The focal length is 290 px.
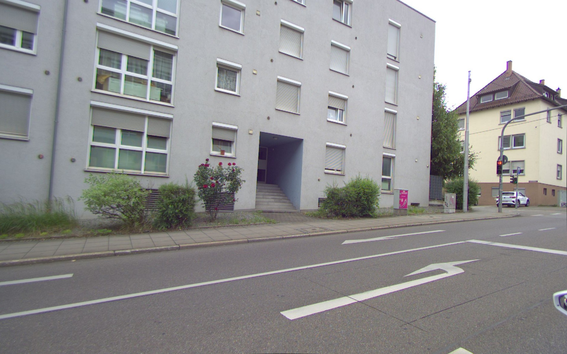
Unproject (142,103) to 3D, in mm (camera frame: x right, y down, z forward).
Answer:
(-5509, -2816, 11182)

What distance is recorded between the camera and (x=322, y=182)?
15.7 m

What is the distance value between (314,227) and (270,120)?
19.8 feet

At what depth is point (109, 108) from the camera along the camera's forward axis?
1076cm

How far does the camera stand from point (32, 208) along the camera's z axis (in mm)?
7938

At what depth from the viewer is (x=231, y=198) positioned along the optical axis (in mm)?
10665

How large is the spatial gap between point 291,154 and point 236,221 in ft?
19.9

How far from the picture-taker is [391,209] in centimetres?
1471

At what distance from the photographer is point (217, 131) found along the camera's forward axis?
12.8 m

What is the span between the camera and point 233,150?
521 inches

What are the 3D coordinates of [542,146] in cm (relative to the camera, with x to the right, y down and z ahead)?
(2821, -344, 3196)

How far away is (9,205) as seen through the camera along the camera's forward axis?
26.1 feet

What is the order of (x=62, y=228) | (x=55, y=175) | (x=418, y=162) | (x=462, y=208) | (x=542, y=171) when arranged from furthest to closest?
1. (x=542, y=171)
2. (x=418, y=162)
3. (x=462, y=208)
4. (x=55, y=175)
5. (x=62, y=228)

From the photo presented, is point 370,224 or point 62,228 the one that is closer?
point 62,228

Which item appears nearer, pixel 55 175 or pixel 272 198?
pixel 55 175

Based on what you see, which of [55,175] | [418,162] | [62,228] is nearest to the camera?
[62,228]

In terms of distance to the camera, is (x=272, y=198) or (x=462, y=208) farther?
(x=462, y=208)

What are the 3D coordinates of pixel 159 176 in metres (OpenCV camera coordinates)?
(-4.99, -0.10, 11.53)

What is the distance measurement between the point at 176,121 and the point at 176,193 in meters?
3.75

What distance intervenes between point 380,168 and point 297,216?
8.03 m

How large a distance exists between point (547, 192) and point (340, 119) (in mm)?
31212

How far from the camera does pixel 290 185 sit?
1564 centimetres

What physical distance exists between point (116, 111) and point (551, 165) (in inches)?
1688
